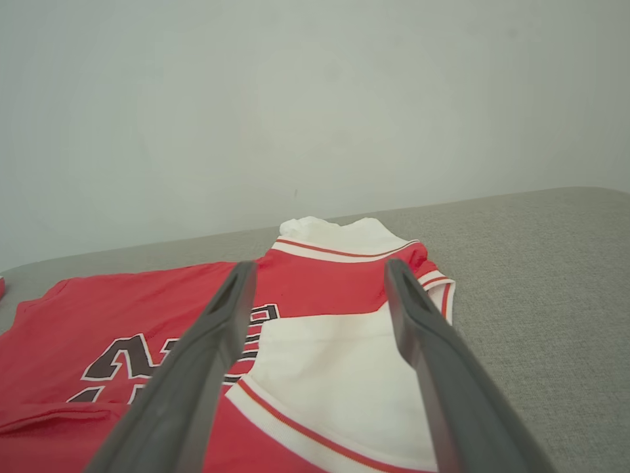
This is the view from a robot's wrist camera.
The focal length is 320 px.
Could you estimate how far point <557, 161> is from the camera in inches? Leave out the unit.
21.5
Point <530, 331> — depth in inches? Leave out the unit.
8.3
Ranking point <498, 372> and point <40, 78> by distance from the camera, which comes out farther?
point <40, 78>
So how far away from us is point <132, 307> in this picture in inches? Leave out the unit.
13.1
In this picture, how far from the camera is point <466, 24> in inches? Leave out the unit.
19.3
